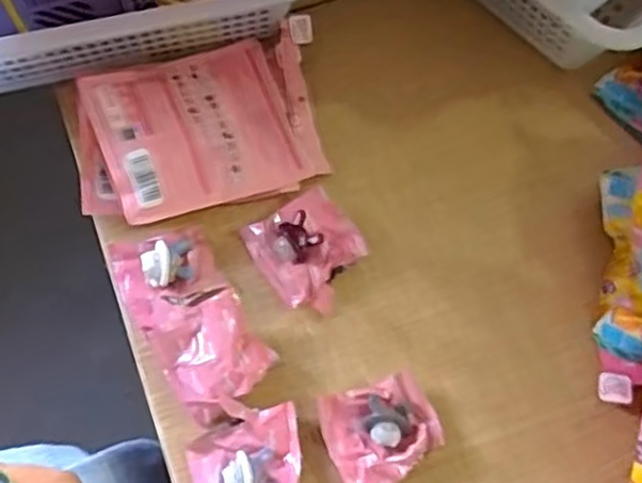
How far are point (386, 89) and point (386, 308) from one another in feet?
0.624

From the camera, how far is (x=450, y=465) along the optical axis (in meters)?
0.520

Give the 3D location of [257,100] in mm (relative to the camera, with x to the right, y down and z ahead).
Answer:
(-51, -113, 589)

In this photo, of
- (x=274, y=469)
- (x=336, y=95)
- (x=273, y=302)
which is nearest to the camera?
(x=274, y=469)

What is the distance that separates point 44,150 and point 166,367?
39.08 inches

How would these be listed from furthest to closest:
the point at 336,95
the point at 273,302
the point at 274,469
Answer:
the point at 336,95 > the point at 273,302 > the point at 274,469

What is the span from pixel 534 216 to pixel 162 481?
1.241 ft

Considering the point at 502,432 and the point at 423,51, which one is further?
the point at 423,51

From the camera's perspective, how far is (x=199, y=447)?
0.511m

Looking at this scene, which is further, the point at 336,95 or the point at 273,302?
the point at 336,95

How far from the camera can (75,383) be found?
1259mm

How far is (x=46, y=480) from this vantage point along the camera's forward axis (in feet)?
0.903

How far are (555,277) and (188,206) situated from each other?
0.286m

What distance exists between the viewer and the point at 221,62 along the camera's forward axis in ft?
1.960

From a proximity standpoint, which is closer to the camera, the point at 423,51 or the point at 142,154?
the point at 142,154

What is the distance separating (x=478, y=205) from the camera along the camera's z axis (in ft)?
1.947

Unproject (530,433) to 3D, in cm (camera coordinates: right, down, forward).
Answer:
(15.1, 13.9, 53.1)

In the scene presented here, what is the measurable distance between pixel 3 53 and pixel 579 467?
504 millimetres

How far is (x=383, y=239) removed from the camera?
57.6 centimetres

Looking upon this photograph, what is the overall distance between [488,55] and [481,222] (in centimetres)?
15.8

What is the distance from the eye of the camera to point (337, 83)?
614 millimetres

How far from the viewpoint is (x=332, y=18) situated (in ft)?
2.106

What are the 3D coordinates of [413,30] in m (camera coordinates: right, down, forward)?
(0.081, -0.186, 0.650)
